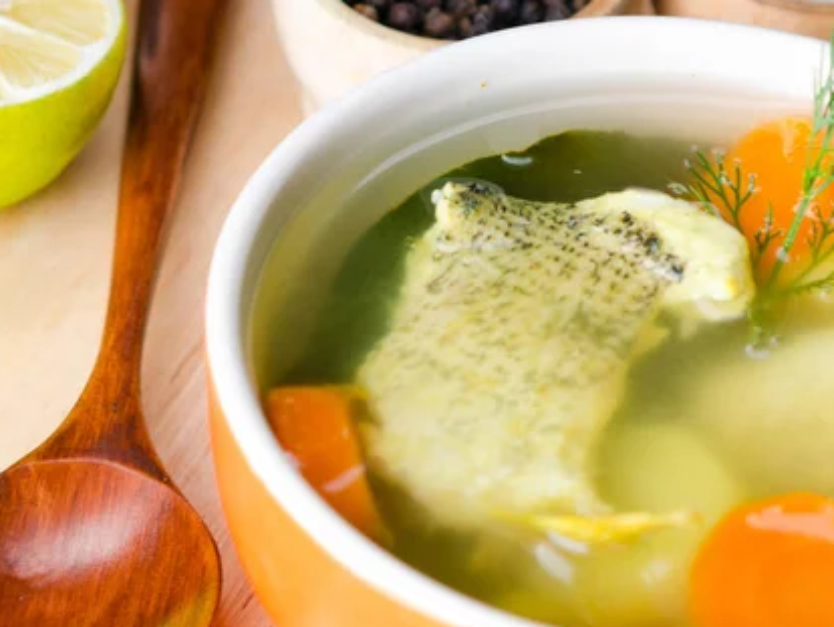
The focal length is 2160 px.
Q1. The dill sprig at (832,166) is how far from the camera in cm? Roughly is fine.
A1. 32 cm.

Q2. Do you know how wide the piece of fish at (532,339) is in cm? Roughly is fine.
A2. 4 cm.

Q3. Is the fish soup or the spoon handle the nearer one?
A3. The fish soup.

